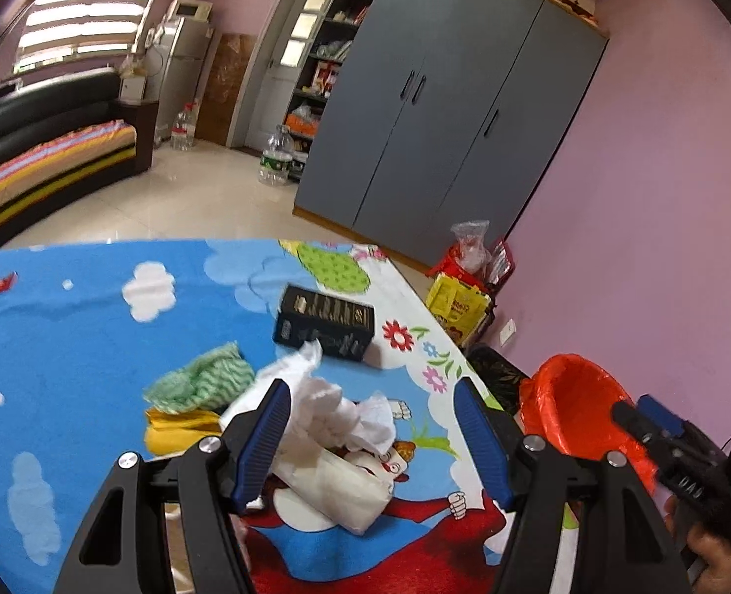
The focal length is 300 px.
(1) Can you tell how far the spot at pixel (538, 301) is from the camera?
Solution: 95.6cm
(2) How far back from the lens is the spot at pixel (308, 161)?
Solution: 160.4cm
(3) Who is nearer to the camera, the spot at pixel (236, 277) or the spot at pixel (342, 258)?
Solution: the spot at pixel (236, 277)
(4) Kindly provide the distance between the spot at pixel (447, 93) and the spot at pixel (236, 277).
Solution: 146.9cm
(5) Out of the spot at pixel (447, 93) and the spot at pixel (351, 537), which is closer in?
Solution: the spot at pixel (351, 537)
(6) Let me know the depth of the spot at pixel (129, 445).
Solution: 14.0cm
